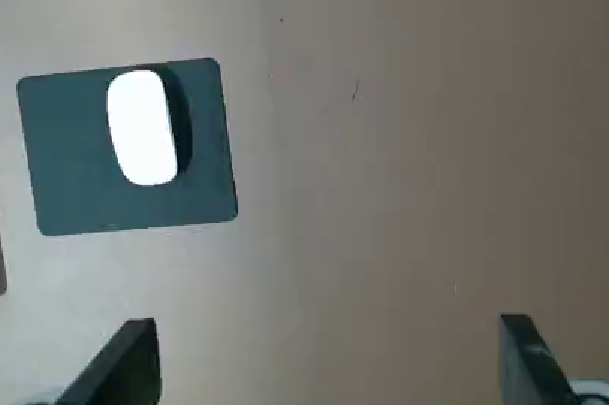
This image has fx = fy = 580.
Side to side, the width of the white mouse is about 6.0 centimetres.
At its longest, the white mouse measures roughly 11.3 centimetres.
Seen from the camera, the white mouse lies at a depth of 56.4 centimetres.
